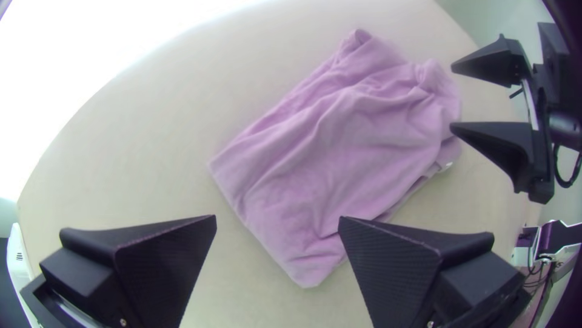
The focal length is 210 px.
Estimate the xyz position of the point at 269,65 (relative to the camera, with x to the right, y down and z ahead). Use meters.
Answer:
(-0.008, -0.121, 0.228)

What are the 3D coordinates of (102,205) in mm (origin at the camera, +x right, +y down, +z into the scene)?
(-218, 47, 191)

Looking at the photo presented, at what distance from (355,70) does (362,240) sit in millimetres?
194

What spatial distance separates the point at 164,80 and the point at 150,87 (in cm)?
2.2

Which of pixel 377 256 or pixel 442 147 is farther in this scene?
pixel 442 147

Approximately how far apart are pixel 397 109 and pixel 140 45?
380 mm

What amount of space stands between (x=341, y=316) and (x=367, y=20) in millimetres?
413

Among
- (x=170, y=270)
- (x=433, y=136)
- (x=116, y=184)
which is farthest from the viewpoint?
(x=116, y=184)

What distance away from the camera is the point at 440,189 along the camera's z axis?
0.201 metres

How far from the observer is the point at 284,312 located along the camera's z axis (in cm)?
17.3

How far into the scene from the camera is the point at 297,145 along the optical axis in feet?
0.587

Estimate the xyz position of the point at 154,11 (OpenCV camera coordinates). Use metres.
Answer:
(-0.243, -0.310, 0.274)

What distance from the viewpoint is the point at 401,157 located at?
181 mm

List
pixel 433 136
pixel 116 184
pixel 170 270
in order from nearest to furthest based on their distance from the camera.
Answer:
1. pixel 170 270
2. pixel 433 136
3. pixel 116 184

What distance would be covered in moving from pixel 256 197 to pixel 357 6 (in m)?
0.351

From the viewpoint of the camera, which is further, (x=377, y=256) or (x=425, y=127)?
(x=425, y=127)

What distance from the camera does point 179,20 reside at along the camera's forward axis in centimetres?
25.8

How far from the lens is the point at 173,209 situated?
7.62 inches

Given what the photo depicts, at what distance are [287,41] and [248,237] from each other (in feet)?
0.783

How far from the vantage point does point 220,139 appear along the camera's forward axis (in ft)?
0.686

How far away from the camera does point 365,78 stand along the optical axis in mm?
201

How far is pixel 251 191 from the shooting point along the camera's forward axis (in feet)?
0.595

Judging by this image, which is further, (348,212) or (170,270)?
(348,212)
